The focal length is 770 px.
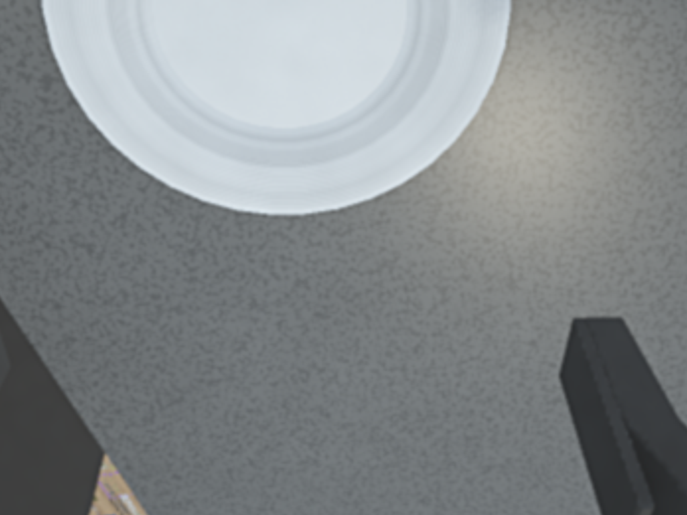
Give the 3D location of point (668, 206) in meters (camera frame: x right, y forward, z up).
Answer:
(0.158, 0.376, 0.025)

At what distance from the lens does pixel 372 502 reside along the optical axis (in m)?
0.528

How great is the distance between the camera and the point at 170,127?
0.327m

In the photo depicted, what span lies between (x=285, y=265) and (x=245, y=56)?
11.7cm

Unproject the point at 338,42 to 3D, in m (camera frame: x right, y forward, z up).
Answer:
(-0.002, 0.312, 0.088)

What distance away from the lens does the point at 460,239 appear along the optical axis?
1.264 ft

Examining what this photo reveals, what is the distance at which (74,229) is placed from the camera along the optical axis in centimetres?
37.4

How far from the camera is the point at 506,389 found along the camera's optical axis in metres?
0.459

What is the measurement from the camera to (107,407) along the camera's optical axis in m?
0.458

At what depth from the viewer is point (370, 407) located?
46.5 cm

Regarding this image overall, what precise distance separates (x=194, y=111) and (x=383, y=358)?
185 millimetres

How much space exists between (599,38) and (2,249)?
295mm

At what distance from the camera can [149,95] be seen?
0.318 m
